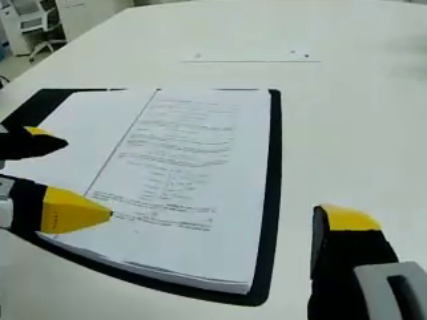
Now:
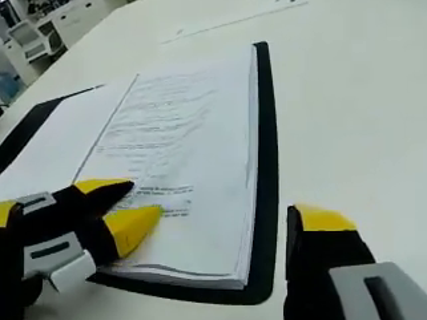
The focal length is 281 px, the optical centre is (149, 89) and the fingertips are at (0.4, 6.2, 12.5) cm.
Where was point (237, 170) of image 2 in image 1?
[251, 201]
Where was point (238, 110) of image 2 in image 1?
[252, 150]
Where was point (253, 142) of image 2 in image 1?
[263, 181]
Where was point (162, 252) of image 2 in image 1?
[181, 258]
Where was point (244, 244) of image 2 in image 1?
[250, 260]
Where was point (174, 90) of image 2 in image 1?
[194, 116]
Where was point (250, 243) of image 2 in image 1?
[255, 259]
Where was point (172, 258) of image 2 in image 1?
[190, 263]
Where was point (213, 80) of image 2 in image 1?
[231, 115]
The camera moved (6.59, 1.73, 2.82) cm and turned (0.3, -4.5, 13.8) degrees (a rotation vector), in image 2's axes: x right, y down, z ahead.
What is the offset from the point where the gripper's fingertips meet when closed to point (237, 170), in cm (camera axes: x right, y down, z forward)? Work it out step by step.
Match in image 1: (251, 201)
Lens distortion: too large to triangulate
Estimated depth ≈ 19.5 cm
Right of the camera ≈ 6.5 cm
Down from the camera ≈ 6.0 cm
From the fingertips = (right, down, depth) - fingertips = (6.5, 6.0, 19.5) - (0.4, 6.2, 12.5) = (6.1, -0.2, 7.0) cm
Between the fingers? no
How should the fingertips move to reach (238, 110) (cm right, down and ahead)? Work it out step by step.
Match in image 1: (252, 150)
Lens distortion: too large to triangulate
Estimated depth ≈ 25.4 cm
Right of the camera ≈ 8.4 cm
Down from the camera ≈ 2.0 cm
From the fingertips = (right, down, depth) - fingertips = (8.4, 2.0, 25.4) - (0.4, 6.2, 12.5) = (8.0, -4.2, 12.9) cm
Between the fingers? no
